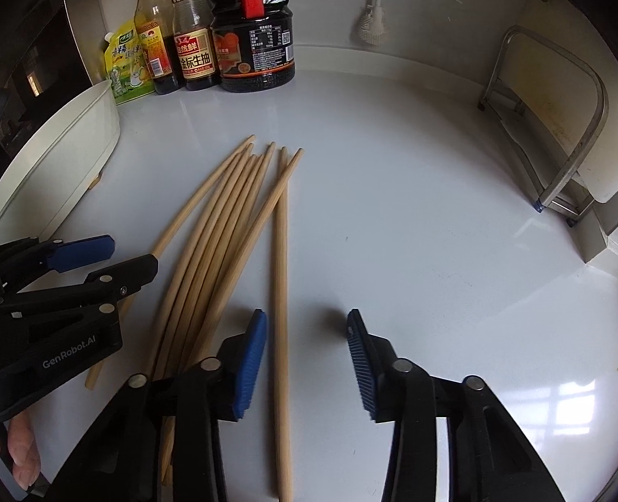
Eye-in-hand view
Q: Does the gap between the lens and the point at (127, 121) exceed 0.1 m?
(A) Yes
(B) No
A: A
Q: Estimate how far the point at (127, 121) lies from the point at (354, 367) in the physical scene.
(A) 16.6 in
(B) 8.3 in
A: A
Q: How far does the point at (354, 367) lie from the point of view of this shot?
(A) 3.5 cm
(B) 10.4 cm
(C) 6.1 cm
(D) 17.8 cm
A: B
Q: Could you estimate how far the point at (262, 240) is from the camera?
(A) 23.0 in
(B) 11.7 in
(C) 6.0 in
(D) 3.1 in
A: C
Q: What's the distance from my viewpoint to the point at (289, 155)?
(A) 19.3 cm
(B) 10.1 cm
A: A
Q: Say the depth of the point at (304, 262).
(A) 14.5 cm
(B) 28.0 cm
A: A
